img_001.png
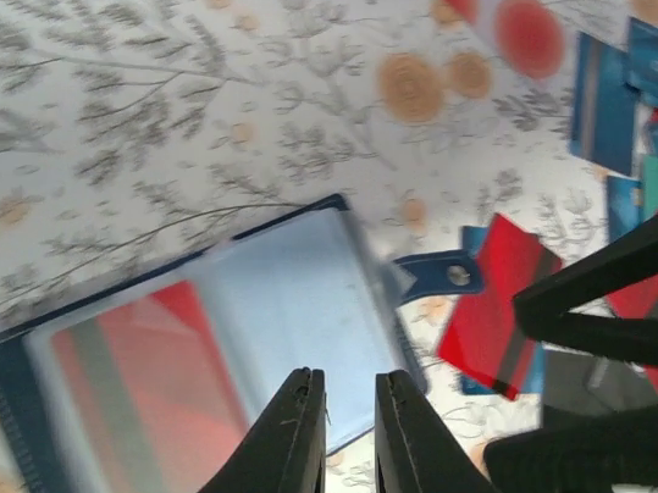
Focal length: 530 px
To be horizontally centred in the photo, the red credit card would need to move left.
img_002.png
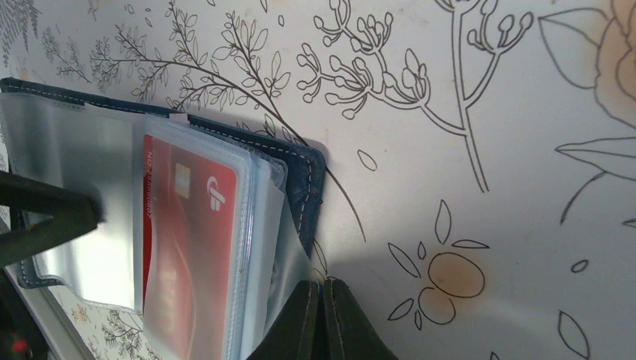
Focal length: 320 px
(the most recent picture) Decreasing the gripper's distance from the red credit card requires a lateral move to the left.
